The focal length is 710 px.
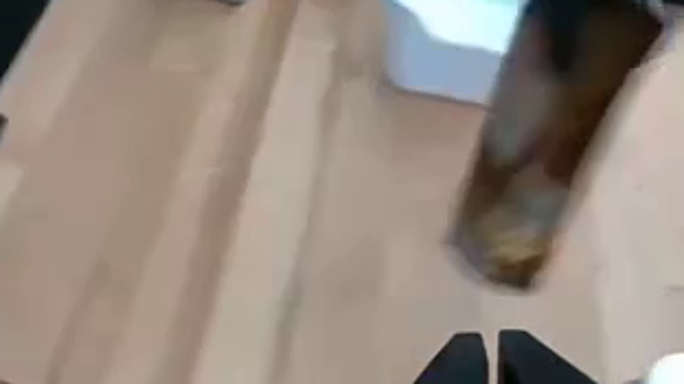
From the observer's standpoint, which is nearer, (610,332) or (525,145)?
(525,145)

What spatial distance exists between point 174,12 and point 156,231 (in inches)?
8.21

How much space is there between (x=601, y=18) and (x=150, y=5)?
449 millimetres

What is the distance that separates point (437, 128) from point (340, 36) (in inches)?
4.60

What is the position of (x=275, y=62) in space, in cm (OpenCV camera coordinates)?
(-4.8, -9.7, 55.0)

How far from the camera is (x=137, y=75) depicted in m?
0.531

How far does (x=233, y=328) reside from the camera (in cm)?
41.1

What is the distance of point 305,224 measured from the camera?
45.8cm

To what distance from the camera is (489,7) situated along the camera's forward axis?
0.601m

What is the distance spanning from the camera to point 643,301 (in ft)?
1.427

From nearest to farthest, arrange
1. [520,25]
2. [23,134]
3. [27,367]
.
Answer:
[520,25] → [27,367] → [23,134]

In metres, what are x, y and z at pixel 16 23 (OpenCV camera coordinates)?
(-0.237, -0.123, 0.557)

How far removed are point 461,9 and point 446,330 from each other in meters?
0.299

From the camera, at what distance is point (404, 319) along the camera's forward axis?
41.9 cm

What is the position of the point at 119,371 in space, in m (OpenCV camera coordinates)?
(-0.119, 0.097, 0.391)

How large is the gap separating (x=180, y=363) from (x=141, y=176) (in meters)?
0.136

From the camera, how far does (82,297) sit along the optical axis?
41.8 centimetres

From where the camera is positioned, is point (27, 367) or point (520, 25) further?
point (27, 367)

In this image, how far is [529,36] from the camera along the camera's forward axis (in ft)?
0.711

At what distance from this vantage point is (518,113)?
0.225 meters

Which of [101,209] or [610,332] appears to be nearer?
[610,332]

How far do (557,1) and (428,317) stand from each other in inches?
10.05

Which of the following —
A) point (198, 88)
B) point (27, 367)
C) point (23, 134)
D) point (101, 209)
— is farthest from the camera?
point (198, 88)
